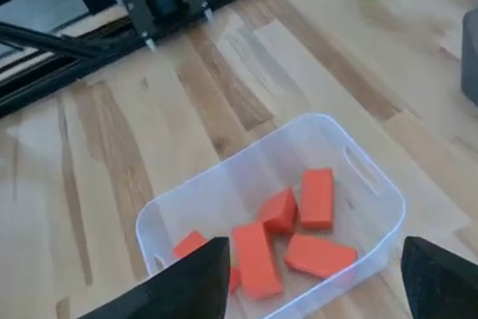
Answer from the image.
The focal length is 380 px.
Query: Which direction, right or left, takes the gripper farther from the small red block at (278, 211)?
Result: right
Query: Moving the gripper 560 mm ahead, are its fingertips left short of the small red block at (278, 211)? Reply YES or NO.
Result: NO
